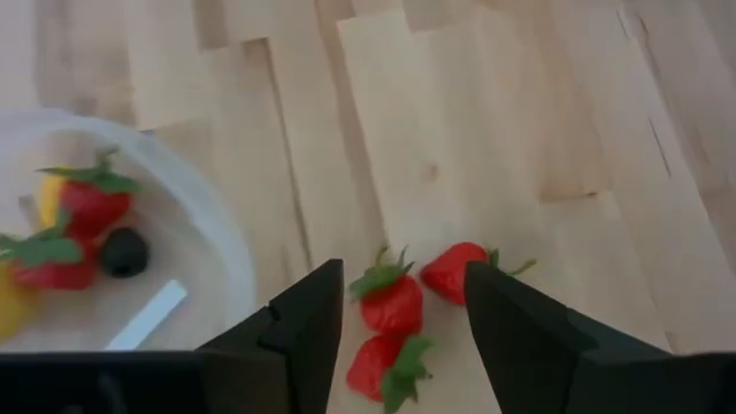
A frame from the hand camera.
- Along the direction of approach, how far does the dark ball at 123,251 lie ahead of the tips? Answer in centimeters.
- approx. 7.0 centimeters
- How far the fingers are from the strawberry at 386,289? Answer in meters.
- approx. 0.069 meters
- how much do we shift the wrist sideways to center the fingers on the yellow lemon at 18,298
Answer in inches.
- left 6.9 inches
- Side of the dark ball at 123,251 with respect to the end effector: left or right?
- left
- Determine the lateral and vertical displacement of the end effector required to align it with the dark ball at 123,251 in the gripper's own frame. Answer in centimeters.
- left 13.4 centimeters; down 2.7 centimeters
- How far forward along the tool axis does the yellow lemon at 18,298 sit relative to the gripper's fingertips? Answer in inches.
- approx. 2.0 inches
